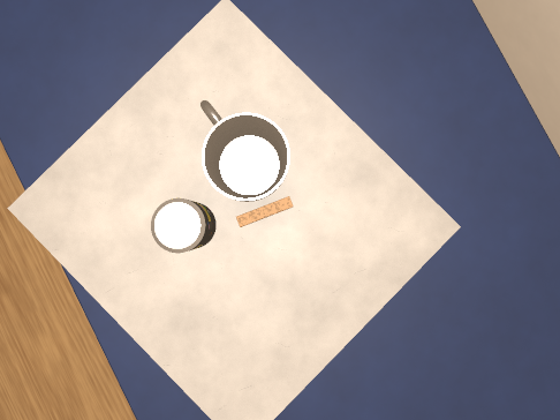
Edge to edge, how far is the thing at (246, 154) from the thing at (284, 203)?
about 0.9 cm

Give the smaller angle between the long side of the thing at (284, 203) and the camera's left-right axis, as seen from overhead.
about 21°

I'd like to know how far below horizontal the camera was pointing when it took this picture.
about 89°

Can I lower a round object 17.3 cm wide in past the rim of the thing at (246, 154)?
no

